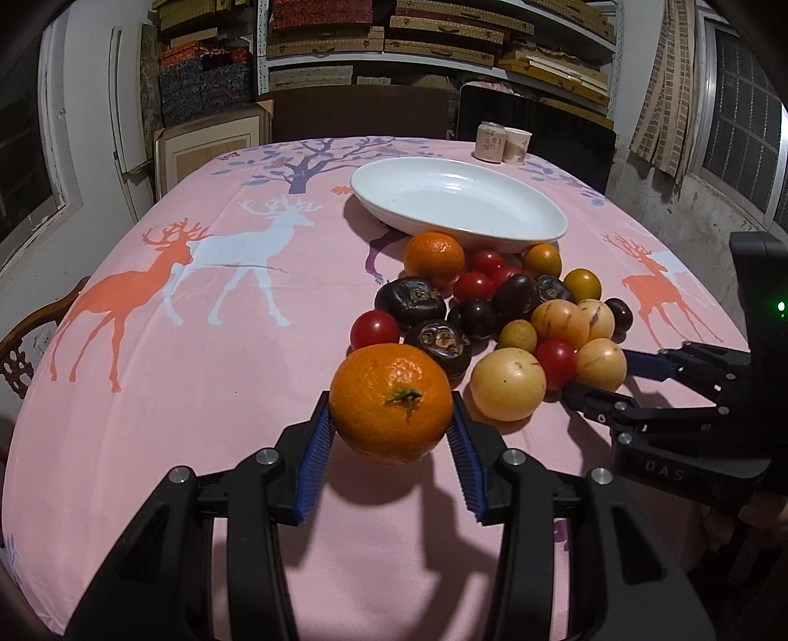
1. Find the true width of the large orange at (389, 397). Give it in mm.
42 mm
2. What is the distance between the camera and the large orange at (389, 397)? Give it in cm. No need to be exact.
9 cm
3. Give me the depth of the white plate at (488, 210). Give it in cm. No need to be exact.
35 cm
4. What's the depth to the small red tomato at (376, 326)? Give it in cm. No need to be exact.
17 cm
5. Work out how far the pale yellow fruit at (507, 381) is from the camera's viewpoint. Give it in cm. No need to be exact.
14 cm
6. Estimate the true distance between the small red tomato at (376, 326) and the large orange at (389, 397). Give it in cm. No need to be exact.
8 cm
